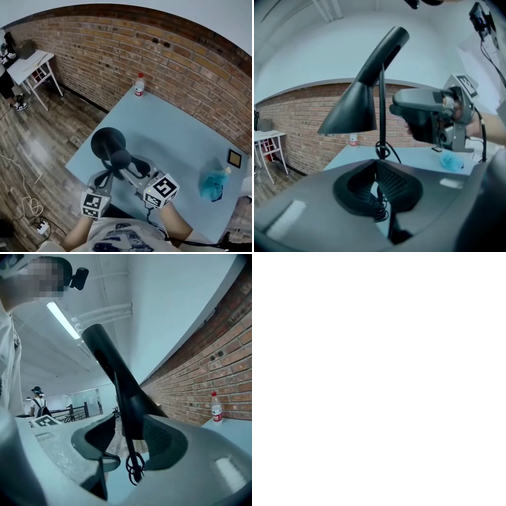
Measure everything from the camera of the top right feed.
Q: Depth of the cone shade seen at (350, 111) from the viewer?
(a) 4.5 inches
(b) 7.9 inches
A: (a)
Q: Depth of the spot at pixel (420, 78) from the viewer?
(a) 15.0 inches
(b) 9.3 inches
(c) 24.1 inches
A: (c)
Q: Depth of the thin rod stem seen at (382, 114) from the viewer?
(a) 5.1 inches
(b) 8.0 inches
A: (a)
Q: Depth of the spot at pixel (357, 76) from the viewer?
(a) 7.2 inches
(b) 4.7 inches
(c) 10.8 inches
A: (b)
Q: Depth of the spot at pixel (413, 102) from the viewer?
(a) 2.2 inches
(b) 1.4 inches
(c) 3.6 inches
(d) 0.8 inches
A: (c)
